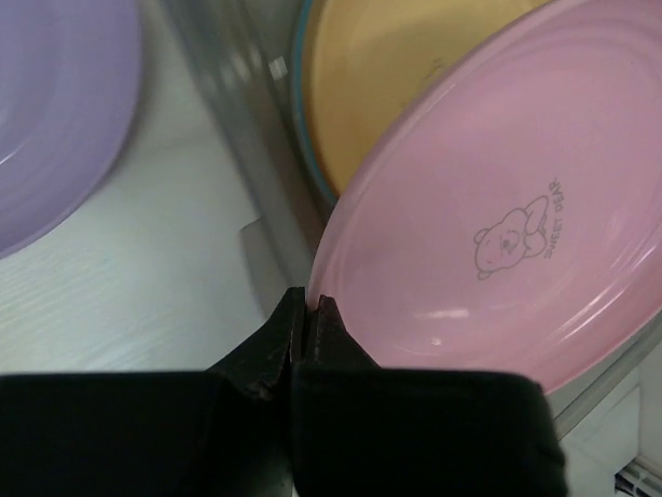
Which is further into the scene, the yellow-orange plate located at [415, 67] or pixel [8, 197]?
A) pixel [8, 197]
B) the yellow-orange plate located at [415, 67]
B
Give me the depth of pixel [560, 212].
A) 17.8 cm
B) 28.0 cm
A
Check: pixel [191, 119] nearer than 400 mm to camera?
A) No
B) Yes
B
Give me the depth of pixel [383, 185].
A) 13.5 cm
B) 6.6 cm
A
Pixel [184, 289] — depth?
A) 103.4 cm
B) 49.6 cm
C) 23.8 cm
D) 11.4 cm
C
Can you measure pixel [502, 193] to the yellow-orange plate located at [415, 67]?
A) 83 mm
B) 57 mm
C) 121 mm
C
